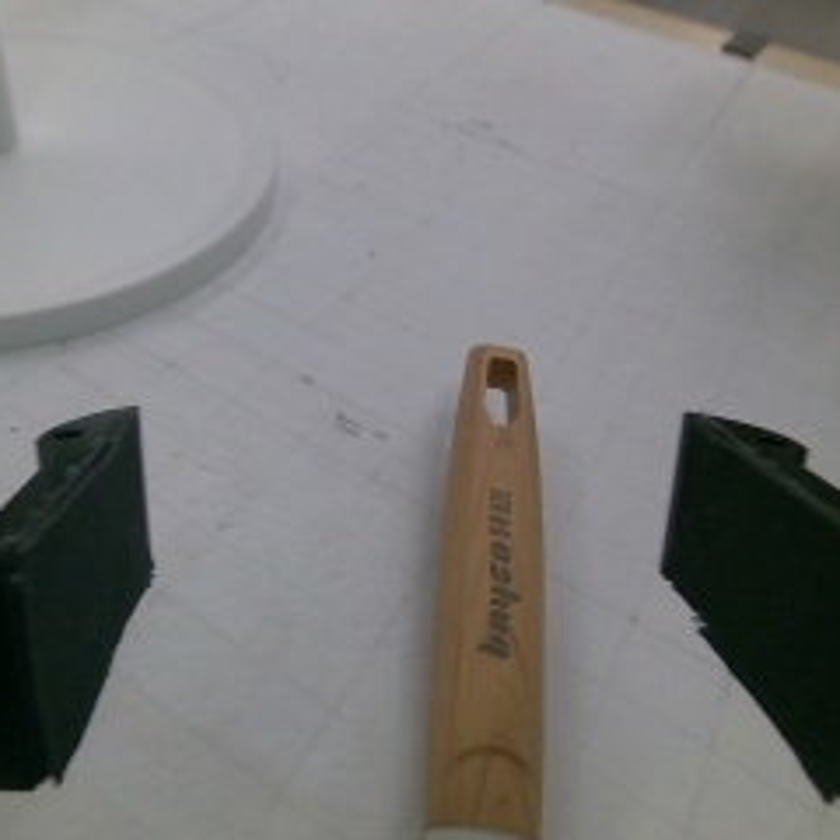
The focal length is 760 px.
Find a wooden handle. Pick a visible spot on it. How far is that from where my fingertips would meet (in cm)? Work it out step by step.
Where the fingertips would meet: at (397, 469), depth ~ 11.4 cm
Wooden handle: at (488, 614), depth ~ 15.6 cm
Forward = object depth - fingertip depth = 15.6 - 11.4 = 4.2 cm
Right of the fingertips ~ 2.2 cm
Down from the fingertips ~ 3.2 cm
Total distance = sqrt(forward**2 + right**2 + down**2) = sqrt(4.2**2 + 2.2**2 + 3.2**2) = 5.7 cm
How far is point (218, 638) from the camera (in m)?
0.17
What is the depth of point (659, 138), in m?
0.36
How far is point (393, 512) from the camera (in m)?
0.20
